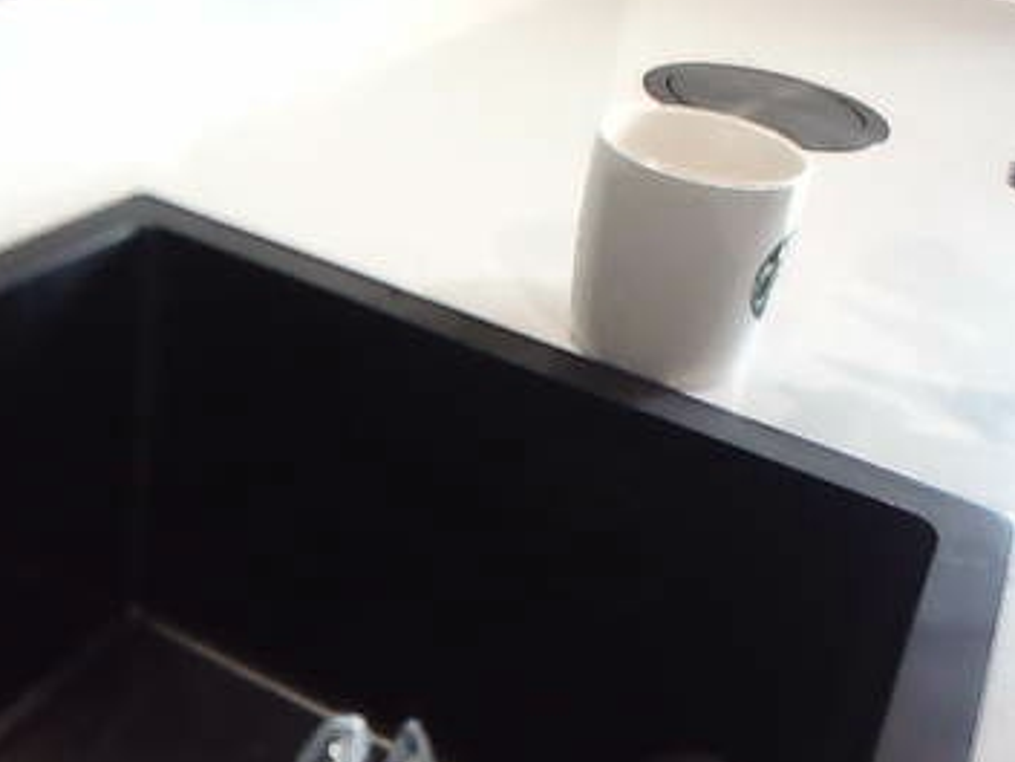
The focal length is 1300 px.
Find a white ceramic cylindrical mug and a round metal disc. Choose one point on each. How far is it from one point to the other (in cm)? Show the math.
White ceramic cylindrical mug: pixel (693, 197), depth ~ 49.3 cm
Round metal disc: pixel (829, 122), depth ~ 87.4 cm
Difference in the image plane ~ 16.1 cm
Depth difference = 87.4 - 49.3 = 38.1 cm
Distance = sqrt(difference in the image plane**2 + depth difference**2) = sqrt(16.1**2 + 38.1**2) = 41.4 cm
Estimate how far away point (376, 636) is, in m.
0.576
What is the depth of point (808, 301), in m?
0.618
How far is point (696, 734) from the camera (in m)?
0.517
